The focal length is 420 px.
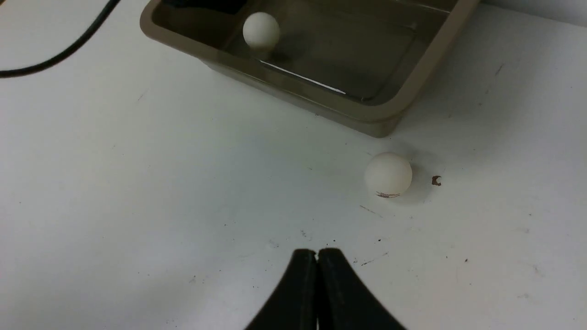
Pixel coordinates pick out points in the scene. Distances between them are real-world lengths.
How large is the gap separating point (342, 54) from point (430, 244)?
22.9 centimetres

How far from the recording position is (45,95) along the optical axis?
0.562 meters

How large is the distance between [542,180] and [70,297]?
455 millimetres

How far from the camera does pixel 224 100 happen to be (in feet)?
1.563

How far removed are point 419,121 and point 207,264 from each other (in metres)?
0.245

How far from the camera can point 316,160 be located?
16.25 inches

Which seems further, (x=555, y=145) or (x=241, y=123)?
(x=241, y=123)

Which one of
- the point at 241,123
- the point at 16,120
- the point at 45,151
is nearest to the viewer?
the point at 241,123

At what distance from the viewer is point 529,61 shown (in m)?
0.399

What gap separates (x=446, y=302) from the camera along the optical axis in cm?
32.8

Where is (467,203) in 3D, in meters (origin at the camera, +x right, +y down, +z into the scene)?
(0.141, 0.026, 0.357)

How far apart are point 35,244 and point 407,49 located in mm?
455

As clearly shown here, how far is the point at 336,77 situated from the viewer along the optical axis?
1.472 feet

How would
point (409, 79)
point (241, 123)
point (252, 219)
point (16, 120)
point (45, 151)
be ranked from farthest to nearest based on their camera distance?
point (16, 120)
point (45, 151)
point (241, 123)
point (252, 219)
point (409, 79)

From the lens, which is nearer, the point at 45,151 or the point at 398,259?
the point at 398,259

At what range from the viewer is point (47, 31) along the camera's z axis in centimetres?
62.5

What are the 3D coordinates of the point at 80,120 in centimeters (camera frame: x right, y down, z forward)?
(-27.7, -6.5, 52.3)

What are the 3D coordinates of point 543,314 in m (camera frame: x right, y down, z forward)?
(0.178, 0.105, 0.308)

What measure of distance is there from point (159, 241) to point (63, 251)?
115 mm

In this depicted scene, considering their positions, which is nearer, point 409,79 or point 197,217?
point 409,79

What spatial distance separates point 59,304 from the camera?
419 mm

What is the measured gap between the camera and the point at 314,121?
433mm

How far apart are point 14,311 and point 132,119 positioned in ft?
0.785
